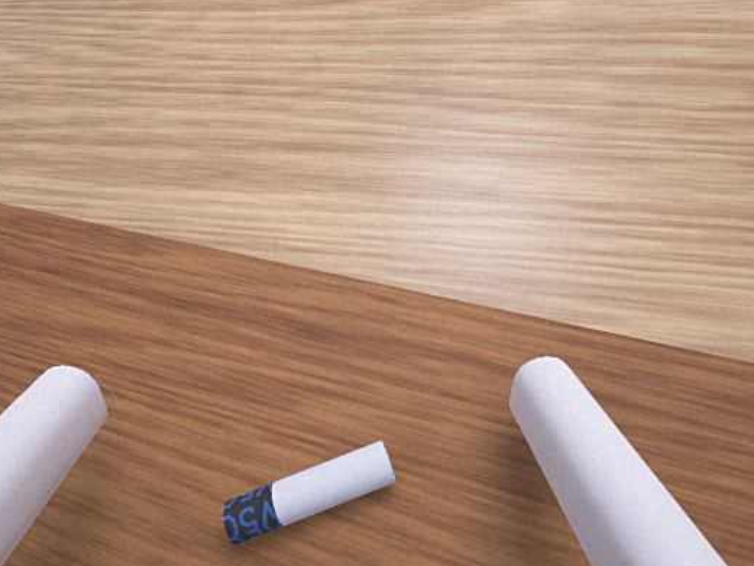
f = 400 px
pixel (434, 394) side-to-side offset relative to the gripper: Right 35 millimeters.
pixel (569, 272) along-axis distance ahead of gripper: 37 millimeters.
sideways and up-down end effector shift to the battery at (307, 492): Left 0 millimeters; down 21 millimeters.
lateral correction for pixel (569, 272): Right 81 millimeters.
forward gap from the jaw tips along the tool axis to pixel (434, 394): 11 millimeters.
